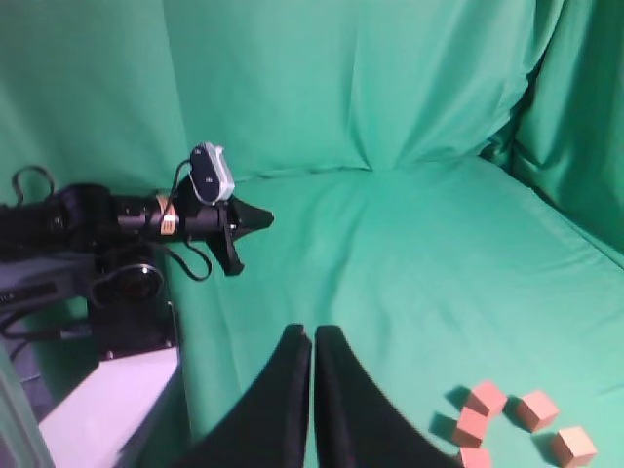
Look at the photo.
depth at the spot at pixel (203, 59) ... 77.8 cm.
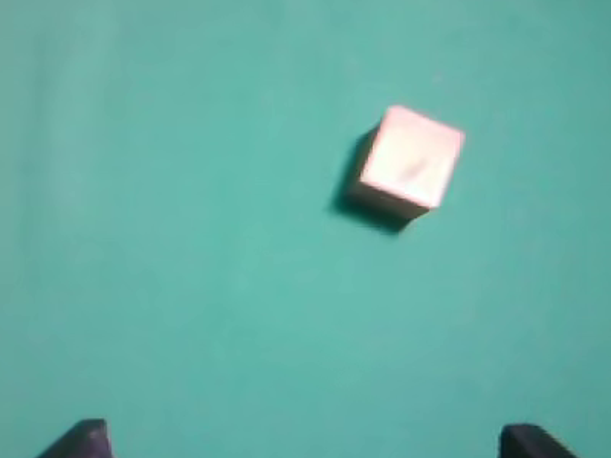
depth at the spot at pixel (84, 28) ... 30.0 cm.
